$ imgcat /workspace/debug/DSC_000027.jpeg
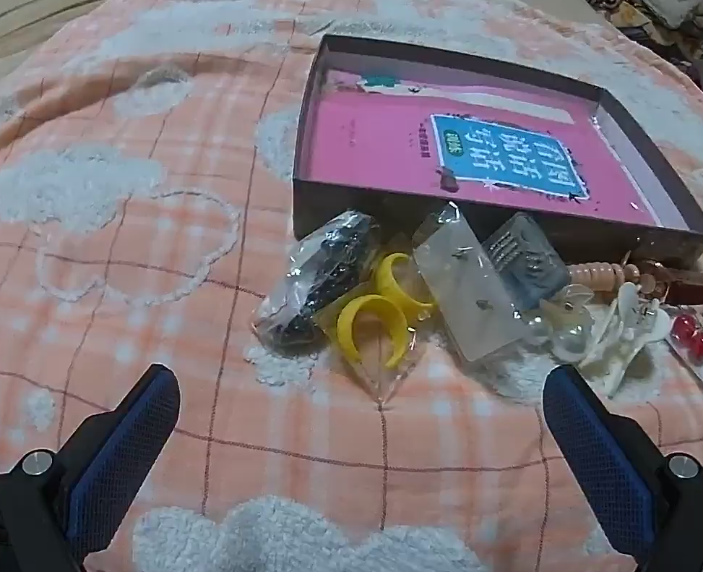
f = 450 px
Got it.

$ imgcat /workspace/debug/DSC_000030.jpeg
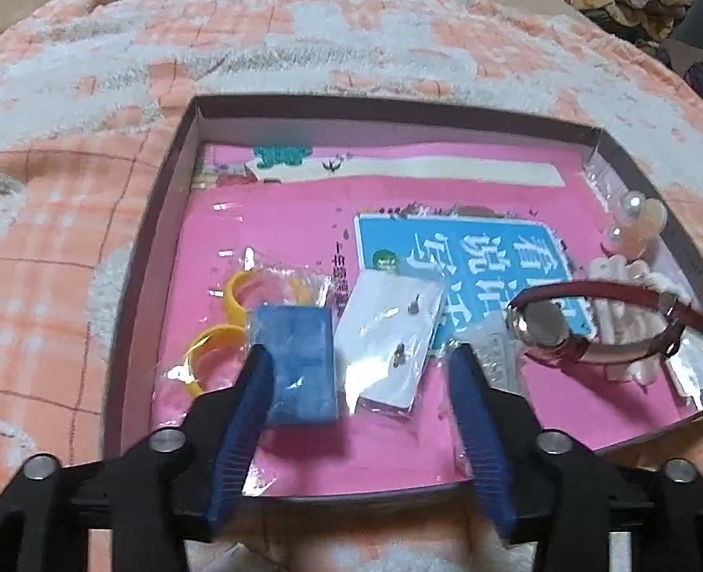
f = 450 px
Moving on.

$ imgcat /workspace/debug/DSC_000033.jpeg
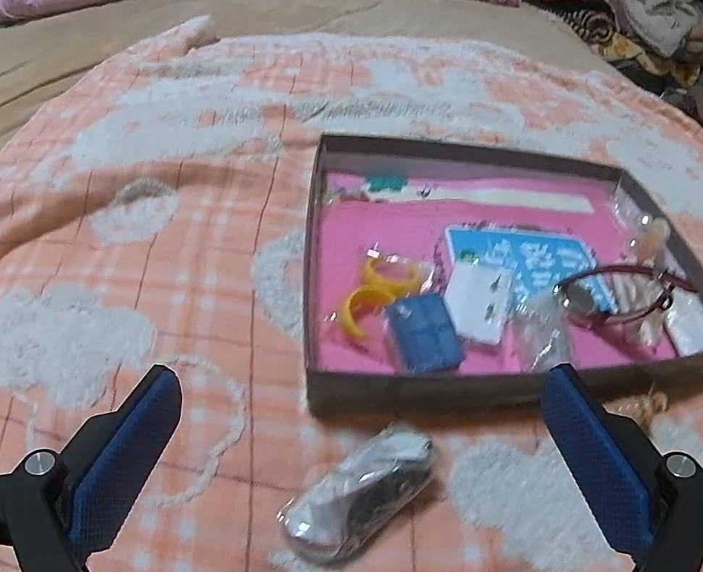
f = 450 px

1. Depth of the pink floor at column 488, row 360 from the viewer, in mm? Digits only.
251
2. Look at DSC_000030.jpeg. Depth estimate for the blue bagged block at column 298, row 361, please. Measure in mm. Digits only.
151
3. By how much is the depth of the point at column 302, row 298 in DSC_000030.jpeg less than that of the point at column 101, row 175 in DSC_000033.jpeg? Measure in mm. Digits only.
118
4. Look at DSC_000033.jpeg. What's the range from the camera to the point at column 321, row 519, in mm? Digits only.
173
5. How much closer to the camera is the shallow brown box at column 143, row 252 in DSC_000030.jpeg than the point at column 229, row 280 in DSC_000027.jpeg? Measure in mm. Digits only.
55
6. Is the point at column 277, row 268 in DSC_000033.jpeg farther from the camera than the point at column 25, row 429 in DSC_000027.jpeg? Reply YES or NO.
YES
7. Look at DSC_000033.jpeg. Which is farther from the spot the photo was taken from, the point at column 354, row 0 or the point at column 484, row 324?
point at column 354, row 0
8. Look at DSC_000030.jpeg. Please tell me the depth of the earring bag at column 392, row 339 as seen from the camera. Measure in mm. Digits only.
185
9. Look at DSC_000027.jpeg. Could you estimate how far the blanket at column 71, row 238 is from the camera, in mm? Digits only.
231
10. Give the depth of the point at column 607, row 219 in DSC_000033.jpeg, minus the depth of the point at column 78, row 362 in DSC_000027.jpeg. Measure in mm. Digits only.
178
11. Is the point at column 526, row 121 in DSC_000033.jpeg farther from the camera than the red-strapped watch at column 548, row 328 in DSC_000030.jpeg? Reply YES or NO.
YES
